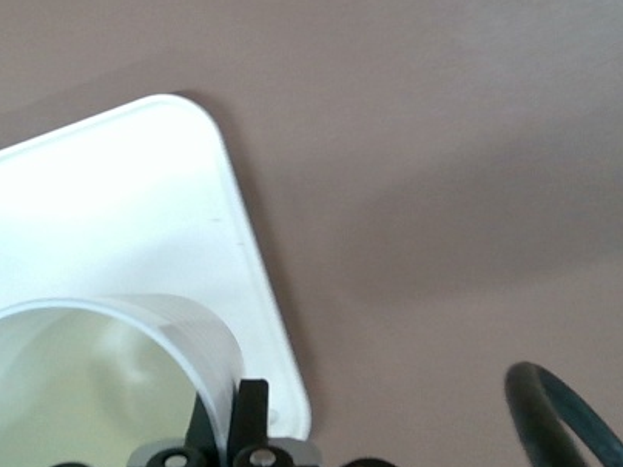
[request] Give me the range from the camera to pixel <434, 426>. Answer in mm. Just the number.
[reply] 340
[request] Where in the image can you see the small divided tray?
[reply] not in the image
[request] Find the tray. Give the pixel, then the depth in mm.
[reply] <84, 207>, 340 mm
